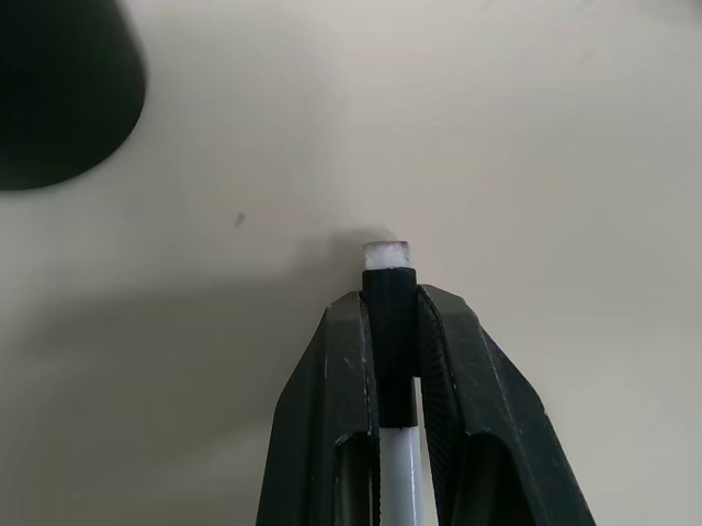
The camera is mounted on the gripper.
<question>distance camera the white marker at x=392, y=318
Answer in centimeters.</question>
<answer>About 9.2 centimeters</answer>
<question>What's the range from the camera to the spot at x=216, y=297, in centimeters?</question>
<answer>About 10.7 centimeters</answer>
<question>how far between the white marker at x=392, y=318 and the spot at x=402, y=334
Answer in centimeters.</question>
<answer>About 0.4 centimeters</answer>
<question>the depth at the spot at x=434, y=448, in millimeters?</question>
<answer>About 71 millimeters</answer>
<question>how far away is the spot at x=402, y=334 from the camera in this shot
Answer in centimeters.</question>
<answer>About 9.2 centimeters</answer>
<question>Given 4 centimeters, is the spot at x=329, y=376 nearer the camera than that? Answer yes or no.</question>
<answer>No</answer>
